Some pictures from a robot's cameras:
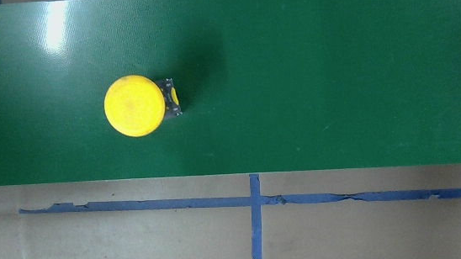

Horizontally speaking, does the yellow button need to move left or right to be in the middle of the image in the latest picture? right
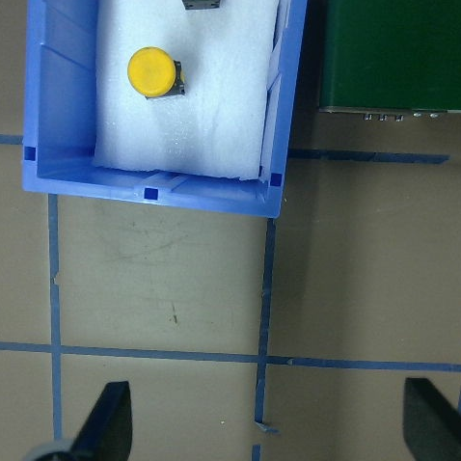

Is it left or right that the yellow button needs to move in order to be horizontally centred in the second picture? right
